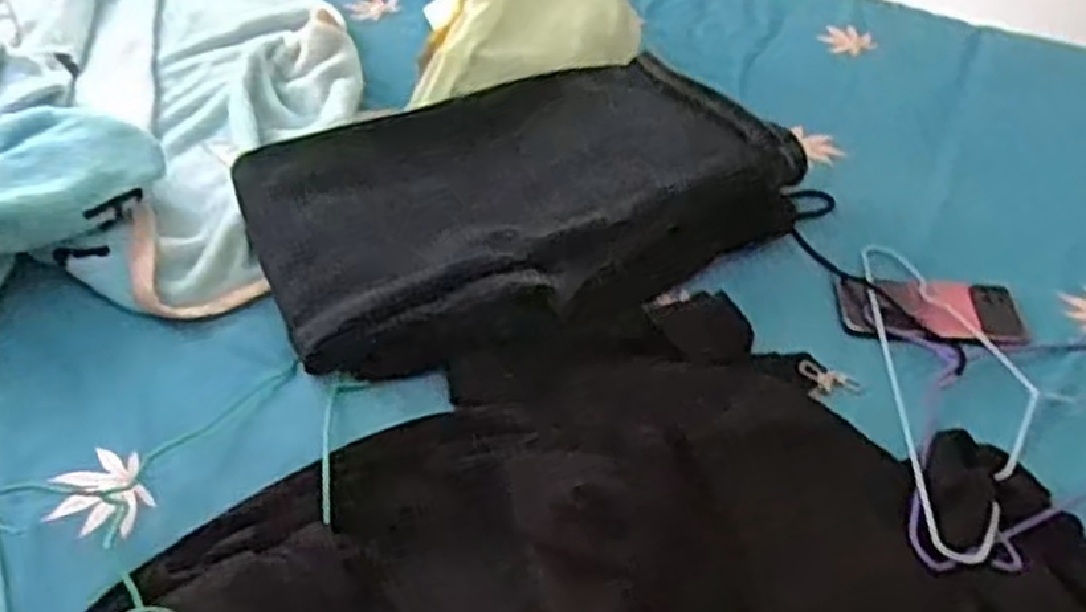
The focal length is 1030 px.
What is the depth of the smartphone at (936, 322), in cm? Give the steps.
Edge pixels: (837, 306), (1021, 316)
Actual size across the line of sight ≈ 16.1 cm
Size in the image = sqrt((1021 - 837)^2 + (316 - 306)^2) = 184 px
Distance from the camera = focal length * actual size / size in the image = 1030 * 16.1 / 184 = 90.1 cm
